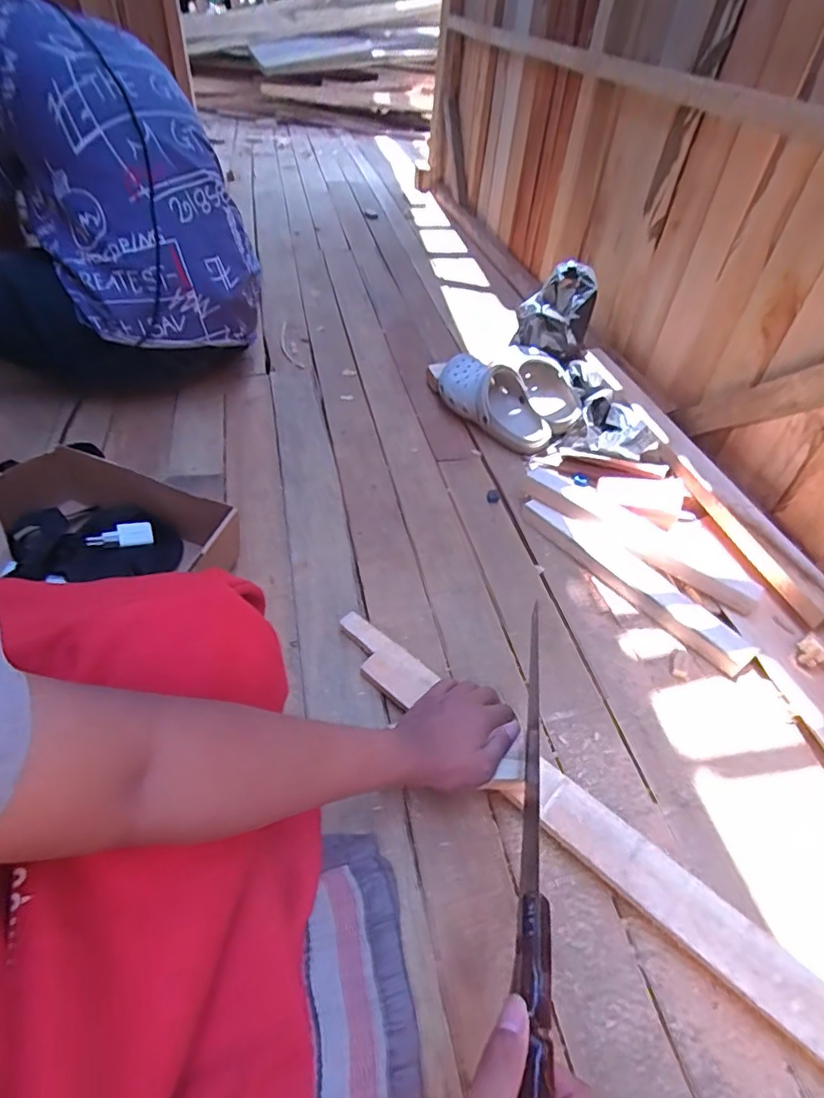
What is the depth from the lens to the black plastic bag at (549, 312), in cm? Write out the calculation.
Edges: (574, 259), (550, 356)
True span across the line of sight: about 20.8 cm
Apparent span = sqrt((574 - 550)^2 + (356 - 259)^2) = 100 px
Focal length: about 540 px
Distance from the camera = focal length * true span / apparent span = 540 * 20.8 / 100 = 112.3 cm
